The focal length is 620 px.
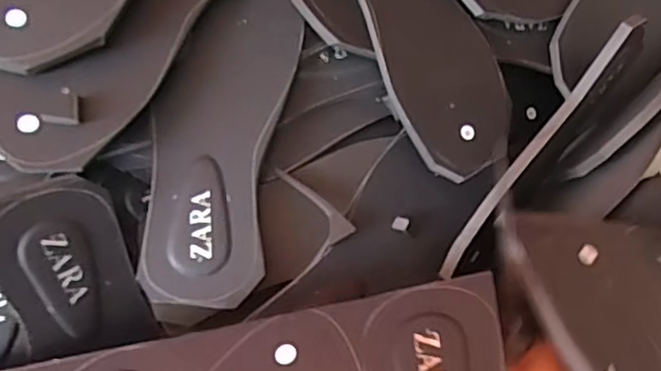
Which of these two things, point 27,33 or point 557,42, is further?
point 557,42

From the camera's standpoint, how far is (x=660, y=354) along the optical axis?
0.348m

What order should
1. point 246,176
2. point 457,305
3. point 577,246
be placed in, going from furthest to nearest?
point 246,176
point 577,246
point 457,305

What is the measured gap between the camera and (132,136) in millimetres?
454

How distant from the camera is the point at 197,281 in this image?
0.430 metres

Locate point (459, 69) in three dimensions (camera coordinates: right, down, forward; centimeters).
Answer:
(9.9, -8.9, 46.8)

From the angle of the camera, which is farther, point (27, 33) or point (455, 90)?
point (455, 90)

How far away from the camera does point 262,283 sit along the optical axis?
44.3 cm

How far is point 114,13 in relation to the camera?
412 millimetres

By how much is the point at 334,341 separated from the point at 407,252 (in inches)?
5.36

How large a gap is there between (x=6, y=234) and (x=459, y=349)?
0.888 feet

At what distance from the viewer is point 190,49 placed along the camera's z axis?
1.496 ft

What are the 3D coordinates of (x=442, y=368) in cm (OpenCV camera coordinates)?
(5.8, 9.3, 31.6)

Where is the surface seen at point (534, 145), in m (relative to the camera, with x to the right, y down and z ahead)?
(0.148, -0.029, 0.439)

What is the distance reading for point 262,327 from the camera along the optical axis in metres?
0.361

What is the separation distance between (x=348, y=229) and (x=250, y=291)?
0.079 metres

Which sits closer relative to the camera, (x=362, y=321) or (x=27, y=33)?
(x=362, y=321)

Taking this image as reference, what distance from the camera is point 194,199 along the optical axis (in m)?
0.440

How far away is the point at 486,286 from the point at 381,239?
13.4 centimetres

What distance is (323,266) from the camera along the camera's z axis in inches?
17.93

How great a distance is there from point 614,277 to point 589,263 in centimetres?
1.8

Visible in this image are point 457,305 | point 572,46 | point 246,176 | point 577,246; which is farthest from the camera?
point 572,46

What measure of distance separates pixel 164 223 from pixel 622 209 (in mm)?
331
